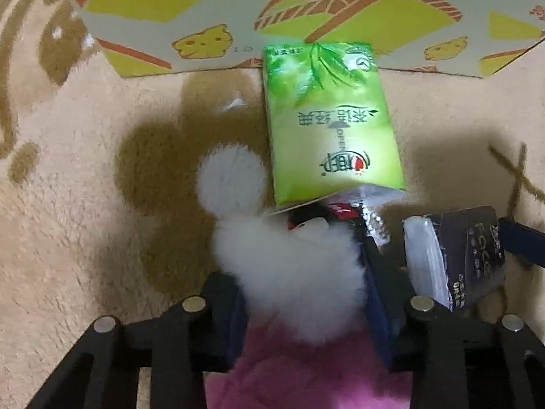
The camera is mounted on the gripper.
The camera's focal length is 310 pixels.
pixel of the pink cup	not found
green tissue pack in frame	yes
